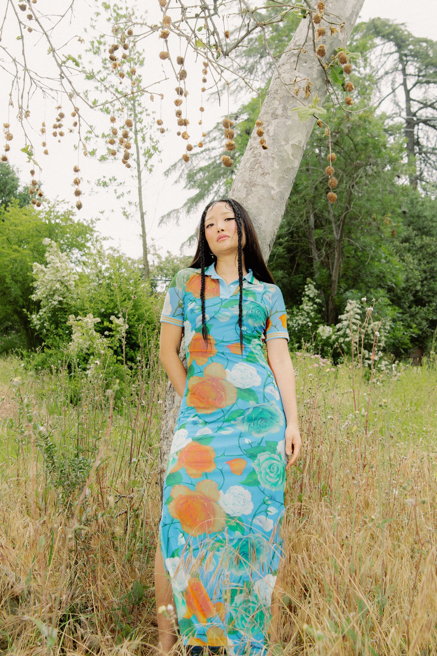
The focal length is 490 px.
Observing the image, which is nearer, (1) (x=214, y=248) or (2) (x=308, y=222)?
(1) (x=214, y=248)

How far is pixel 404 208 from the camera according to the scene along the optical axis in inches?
552

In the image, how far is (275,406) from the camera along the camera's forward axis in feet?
6.49

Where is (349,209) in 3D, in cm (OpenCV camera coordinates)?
(297, -267, 1103)

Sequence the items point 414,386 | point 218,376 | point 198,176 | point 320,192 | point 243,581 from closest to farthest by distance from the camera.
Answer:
point 243,581
point 218,376
point 414,386
point 320,192
point 198,176

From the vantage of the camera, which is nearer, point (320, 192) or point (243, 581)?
point (243, 581)

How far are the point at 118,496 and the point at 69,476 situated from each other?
28 cm

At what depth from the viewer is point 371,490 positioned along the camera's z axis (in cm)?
244

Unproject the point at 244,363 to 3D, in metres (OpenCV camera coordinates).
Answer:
(0.11, 0.15, 2.03)

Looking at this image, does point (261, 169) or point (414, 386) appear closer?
point (261, 169)

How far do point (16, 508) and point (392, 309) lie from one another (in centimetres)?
1027

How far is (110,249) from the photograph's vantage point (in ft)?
26.5

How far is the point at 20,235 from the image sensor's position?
35.2 ft

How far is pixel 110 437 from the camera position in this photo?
294 cm

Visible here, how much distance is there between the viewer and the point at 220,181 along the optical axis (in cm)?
1616

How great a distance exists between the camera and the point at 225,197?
7.79 ft

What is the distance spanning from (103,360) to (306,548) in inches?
146

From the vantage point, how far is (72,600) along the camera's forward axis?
1978mm

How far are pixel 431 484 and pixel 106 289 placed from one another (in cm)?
544

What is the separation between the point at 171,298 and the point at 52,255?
669 cm

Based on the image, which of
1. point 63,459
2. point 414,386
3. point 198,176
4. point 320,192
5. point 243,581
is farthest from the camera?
point 198,176

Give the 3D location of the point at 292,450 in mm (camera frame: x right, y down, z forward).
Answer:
(299, 490, 1975)

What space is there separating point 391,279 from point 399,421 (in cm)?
830
